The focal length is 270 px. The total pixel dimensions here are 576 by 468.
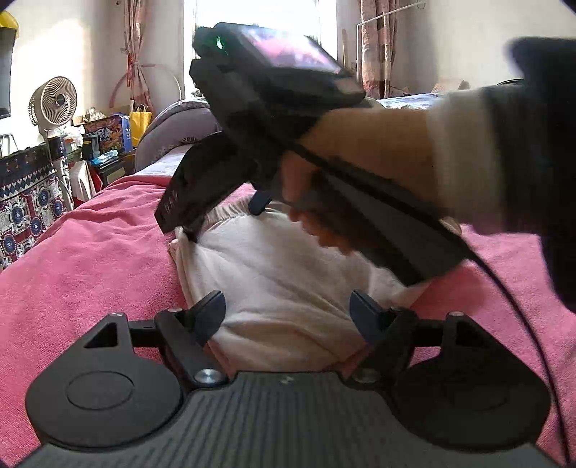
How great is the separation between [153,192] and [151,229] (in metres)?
0.119

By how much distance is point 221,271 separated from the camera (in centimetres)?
17.4

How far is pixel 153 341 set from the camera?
89 millimetres

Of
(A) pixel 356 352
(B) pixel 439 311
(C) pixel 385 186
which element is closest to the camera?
(C) pixel 385 186

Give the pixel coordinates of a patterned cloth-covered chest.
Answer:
[29,202]

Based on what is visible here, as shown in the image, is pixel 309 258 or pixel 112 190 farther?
pixel 112 190

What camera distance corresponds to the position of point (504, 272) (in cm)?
19.2

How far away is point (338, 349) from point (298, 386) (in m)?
0.085

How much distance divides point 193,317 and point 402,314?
8.8 centimetres

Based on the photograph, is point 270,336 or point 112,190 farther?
point 112,190

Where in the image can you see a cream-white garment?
(284, 281)

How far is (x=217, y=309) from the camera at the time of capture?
12.8 cm

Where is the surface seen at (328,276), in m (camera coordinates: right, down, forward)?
(0.024, 0.027, 0.168)

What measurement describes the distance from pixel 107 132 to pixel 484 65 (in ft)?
8.860

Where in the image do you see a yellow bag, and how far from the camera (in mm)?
(140, 122), 1786 mm

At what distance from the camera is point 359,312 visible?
0.410ft

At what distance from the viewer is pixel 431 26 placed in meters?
1.554

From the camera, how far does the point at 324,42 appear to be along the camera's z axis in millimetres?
2251

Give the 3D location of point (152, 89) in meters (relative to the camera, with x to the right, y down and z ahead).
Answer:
(-1.234, -1.292, 1.905)

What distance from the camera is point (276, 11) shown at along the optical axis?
2168mm

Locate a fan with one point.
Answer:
(54, 104)

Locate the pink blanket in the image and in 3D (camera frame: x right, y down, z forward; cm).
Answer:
[90,274], at (-16.7, 3.3, 17.6)
